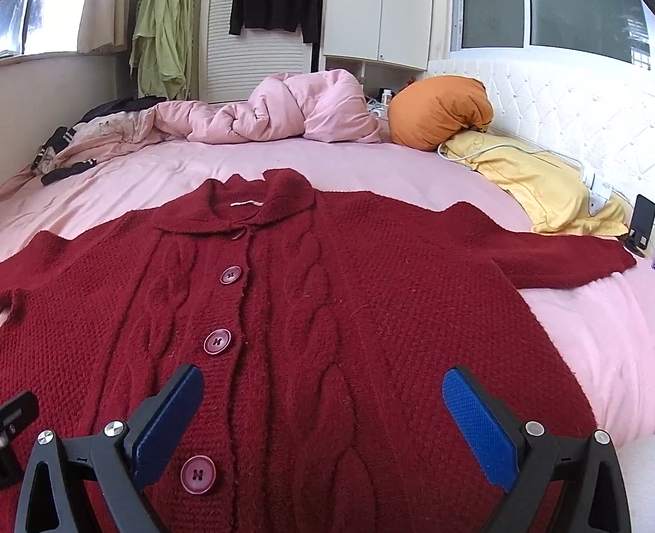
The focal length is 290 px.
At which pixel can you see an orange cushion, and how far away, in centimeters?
(439, 108), 71.6 centimeters

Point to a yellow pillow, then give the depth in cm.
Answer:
[545, 183], 47.1 cm

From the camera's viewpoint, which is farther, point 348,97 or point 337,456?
point 348,97

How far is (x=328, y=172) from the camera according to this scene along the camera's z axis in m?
0.554

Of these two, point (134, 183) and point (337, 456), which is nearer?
point (337, 456)

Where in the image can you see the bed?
(625, 327)

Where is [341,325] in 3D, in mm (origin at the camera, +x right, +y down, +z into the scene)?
(11, 43, 207)

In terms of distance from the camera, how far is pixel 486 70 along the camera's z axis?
924 mm

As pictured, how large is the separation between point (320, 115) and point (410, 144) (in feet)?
0.982

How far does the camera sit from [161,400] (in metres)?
0.072

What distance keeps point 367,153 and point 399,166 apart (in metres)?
0.118

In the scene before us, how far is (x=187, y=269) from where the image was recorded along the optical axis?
26.6 centimetres

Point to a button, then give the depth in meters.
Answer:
(197, 474), 0.102 meters

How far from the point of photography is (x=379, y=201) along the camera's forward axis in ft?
1.253

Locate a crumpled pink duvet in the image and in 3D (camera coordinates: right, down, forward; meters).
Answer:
(286, 108), at (-0.126, -0.499, 0.799)

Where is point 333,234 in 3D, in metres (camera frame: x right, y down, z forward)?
(0.006, -0.036, 0.317)

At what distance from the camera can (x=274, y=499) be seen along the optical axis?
0.102 meters

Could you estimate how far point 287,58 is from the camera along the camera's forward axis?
133.7 cm

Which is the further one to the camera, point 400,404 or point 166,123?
point 166,123

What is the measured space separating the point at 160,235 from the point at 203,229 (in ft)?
0.198

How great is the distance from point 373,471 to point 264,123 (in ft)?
2.959

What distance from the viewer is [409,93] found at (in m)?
0.801

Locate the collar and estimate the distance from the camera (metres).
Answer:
(253,202), 0.399 metres
